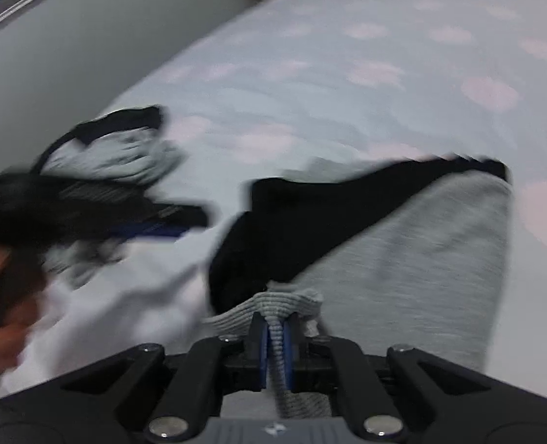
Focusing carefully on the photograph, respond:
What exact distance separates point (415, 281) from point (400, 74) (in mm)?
333

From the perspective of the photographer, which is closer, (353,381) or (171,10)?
(353,381)

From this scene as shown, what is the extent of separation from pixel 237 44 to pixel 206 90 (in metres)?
0.223

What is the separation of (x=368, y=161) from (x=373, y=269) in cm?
14.7

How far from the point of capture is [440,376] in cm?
7.1

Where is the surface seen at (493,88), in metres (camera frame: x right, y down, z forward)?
(0.255, -0.157, 0.338)

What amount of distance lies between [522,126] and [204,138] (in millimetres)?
372

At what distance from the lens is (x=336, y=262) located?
19.9 centimetres

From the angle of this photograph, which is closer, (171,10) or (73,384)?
(73,384)

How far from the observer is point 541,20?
433mm

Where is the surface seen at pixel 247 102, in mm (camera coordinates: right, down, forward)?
(-36, -167, 480)

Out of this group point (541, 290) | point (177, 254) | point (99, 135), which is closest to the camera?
point (541, 290)

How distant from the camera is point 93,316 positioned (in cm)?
29.0

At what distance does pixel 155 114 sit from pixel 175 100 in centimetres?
8.9

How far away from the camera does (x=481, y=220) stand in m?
0.205

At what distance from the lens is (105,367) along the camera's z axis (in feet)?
0.239

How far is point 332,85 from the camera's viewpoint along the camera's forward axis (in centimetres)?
43.6

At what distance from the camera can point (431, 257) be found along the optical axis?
0.601 ft

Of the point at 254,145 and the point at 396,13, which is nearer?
the point at 254,145

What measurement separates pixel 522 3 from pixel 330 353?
81.5cm

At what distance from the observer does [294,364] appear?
0.284 ft

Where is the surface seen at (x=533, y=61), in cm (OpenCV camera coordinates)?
(35.3, -22.1, 35.4)

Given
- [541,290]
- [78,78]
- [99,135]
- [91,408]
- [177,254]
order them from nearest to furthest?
[91,408] < [541,290] < [177,254] < [99,135] < [78,78]
